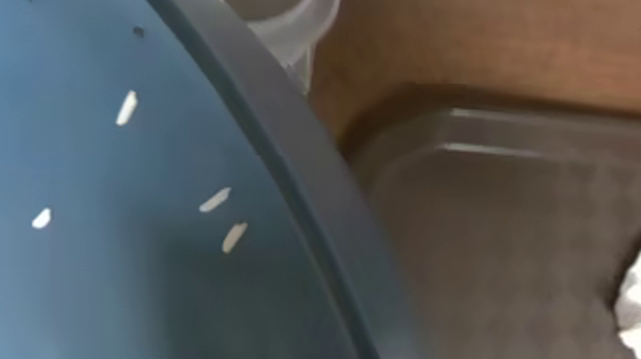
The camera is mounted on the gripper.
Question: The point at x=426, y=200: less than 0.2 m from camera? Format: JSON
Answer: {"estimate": false}

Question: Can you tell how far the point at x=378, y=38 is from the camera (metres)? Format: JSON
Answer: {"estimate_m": 0.285}

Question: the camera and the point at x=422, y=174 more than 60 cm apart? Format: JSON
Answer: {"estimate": false}

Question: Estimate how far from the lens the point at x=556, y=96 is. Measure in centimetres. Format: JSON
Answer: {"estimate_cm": 27.8}

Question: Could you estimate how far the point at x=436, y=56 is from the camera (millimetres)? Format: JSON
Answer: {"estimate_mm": 282}

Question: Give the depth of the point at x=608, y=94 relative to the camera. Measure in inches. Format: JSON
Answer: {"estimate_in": 10.9}

